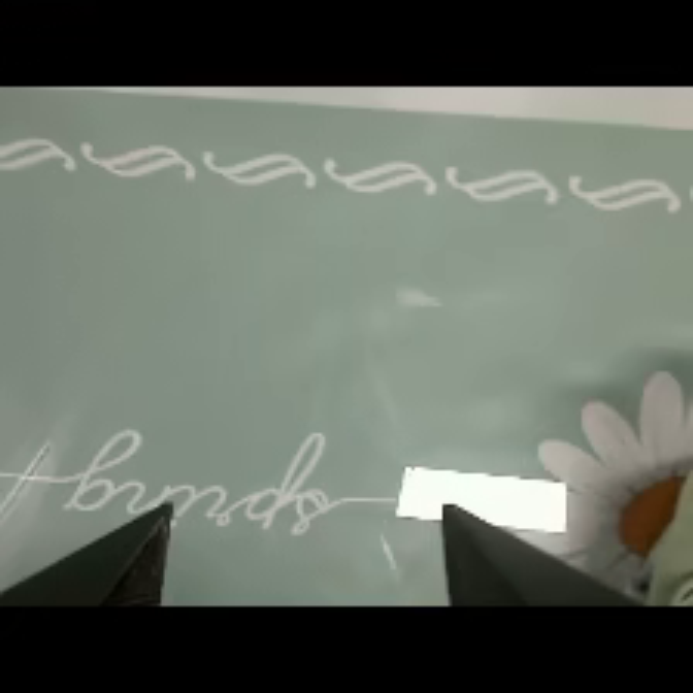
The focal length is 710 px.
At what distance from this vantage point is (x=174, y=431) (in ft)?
0.909

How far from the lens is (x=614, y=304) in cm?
24.9

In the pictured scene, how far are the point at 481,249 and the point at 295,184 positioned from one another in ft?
0.219

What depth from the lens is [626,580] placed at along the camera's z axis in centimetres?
29.2

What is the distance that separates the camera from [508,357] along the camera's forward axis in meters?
0.259

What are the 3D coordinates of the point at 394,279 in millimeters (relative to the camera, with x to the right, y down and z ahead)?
(33, -37, 248)

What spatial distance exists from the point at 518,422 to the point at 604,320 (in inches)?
1.92

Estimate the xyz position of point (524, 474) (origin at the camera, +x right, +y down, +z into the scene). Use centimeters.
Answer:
(8.9, 3.6, 28.1)

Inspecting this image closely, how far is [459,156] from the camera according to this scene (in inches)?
9.02

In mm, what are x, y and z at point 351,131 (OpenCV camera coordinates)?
(16, -81, 227)

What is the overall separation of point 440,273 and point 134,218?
107mm

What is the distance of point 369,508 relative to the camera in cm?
29.2

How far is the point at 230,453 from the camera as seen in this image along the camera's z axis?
0.922 feet

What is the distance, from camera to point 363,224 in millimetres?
239

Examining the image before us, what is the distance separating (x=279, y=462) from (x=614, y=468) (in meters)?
0.132

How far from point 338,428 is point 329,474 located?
22 millimetres

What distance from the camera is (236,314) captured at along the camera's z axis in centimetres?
25.5

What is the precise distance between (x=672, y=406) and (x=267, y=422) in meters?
0.153
